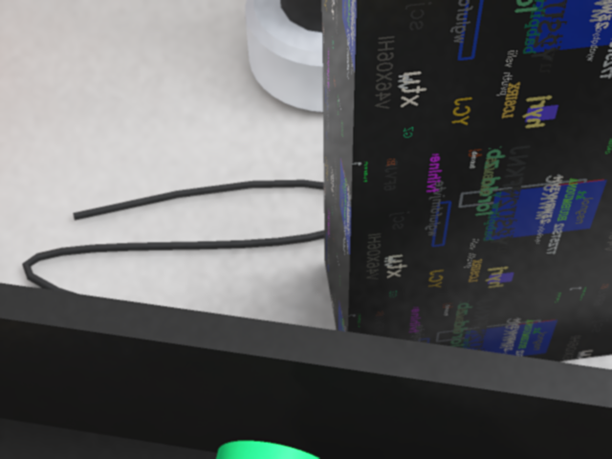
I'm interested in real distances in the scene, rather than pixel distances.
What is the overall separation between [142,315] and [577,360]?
164mm

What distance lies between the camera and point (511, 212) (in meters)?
0.276

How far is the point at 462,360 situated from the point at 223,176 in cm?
17.0

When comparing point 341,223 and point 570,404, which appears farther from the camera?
point 341,223

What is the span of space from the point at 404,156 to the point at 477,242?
4.9 cm

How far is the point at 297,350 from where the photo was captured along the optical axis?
0.895 feet

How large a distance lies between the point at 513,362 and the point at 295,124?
0.188 meters

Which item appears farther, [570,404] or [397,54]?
[570,404]

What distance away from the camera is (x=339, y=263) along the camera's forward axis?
1.037 feet

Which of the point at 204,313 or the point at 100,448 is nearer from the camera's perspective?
the point at 204,313

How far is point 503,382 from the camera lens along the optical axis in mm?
266

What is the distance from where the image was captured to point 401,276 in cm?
29.5

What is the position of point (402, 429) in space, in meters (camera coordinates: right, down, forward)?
(0.029, 0.060, 0.293)

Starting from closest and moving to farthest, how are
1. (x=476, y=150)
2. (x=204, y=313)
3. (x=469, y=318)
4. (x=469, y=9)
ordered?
(x=469, y=9)
(x=476, y=150)
(x=204, y=313)
(x=469, y=318)

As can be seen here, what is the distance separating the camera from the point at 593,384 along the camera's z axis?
0.265 m

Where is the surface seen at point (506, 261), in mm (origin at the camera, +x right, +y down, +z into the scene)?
(61, 10, 295)

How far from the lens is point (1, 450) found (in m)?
0.334

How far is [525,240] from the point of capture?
28.8 cm

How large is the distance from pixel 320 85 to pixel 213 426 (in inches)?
6.39

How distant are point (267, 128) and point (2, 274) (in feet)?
0.416

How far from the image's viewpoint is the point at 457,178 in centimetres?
26.0

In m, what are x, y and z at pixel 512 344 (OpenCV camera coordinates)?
(0.071, 0.040, 0.338)

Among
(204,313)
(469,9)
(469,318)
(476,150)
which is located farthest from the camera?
(469,318)
